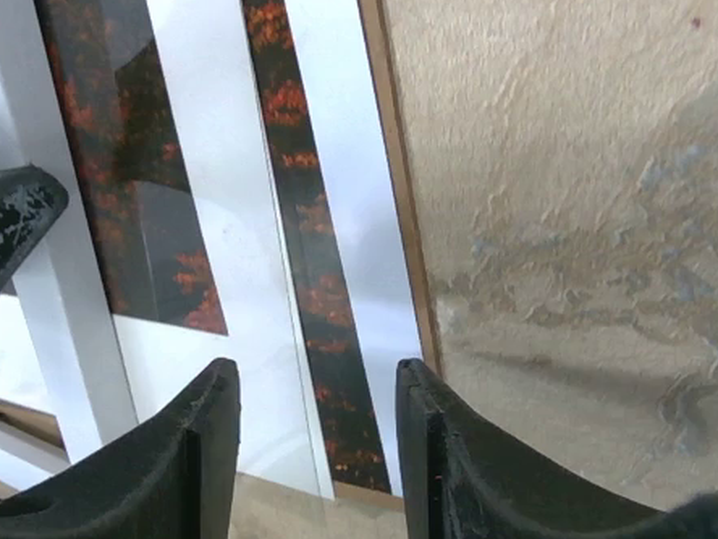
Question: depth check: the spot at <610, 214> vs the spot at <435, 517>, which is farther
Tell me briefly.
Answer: The spot at <610, 214> is further.

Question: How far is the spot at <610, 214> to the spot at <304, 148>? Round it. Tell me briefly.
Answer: Approximately 6 cm.

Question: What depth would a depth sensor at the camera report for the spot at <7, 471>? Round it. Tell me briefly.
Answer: 26 cm, roughly.

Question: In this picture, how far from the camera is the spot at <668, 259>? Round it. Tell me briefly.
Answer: Roughly 13 cm.

